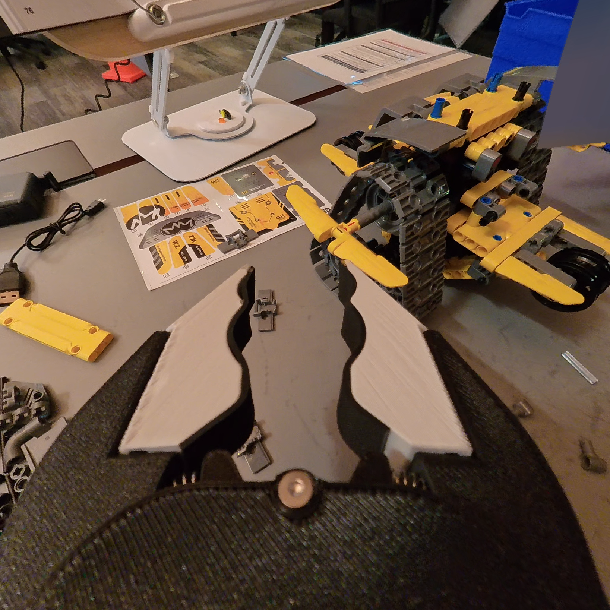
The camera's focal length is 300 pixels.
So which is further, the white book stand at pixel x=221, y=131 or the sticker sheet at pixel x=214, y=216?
The farther one is the white book stand.
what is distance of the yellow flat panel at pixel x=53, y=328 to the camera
Depth: 21.4 cm.
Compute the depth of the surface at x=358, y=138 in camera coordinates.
Close to 24.0 cm.
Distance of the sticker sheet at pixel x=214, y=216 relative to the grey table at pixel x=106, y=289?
Roughly 11.9 cm.
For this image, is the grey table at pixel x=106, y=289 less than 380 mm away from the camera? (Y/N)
Y
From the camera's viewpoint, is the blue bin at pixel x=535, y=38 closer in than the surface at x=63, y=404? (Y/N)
N
